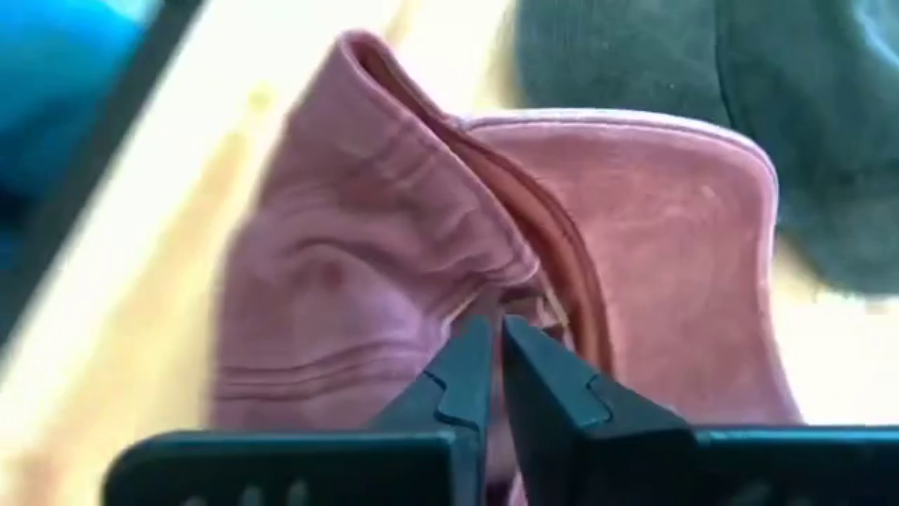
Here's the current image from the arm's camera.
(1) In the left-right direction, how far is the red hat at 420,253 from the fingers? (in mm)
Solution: Left 24 mm
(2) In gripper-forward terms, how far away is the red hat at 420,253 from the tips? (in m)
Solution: 0.045 m
